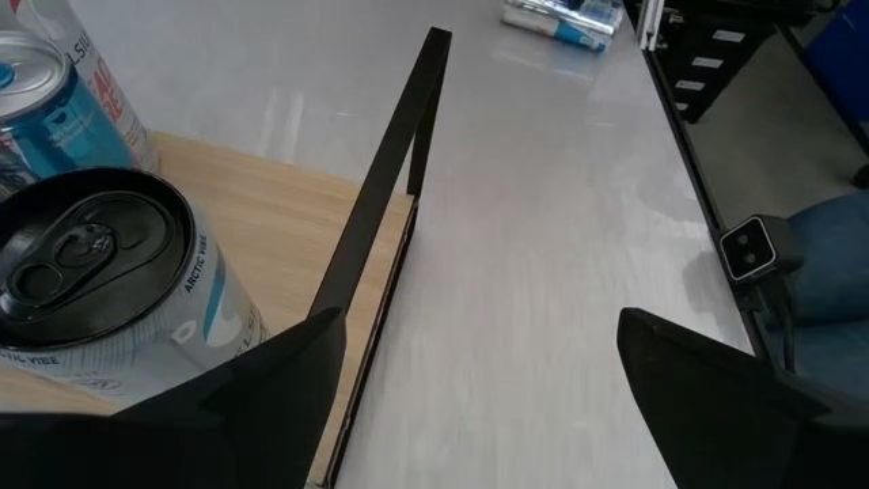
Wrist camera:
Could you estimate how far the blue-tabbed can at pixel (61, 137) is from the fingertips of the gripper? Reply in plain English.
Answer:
Straight-line range from the fingertips to the blue-tabbed can at pixel (61, 137): 7.2 in.
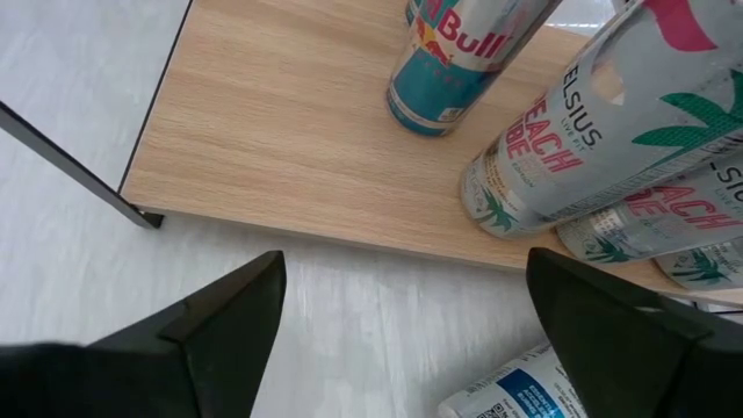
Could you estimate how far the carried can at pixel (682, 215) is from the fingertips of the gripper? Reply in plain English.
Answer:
Straight-line range from the fingertips to the carried can at pixel (682, 215): 5.3 in.
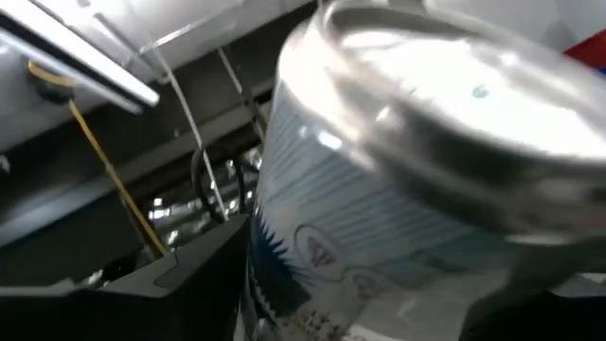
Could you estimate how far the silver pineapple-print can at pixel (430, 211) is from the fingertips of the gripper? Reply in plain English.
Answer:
Straight-line range from the fingertips to the silver pineapple-print can at pixel (430, 211): 2.3 in.
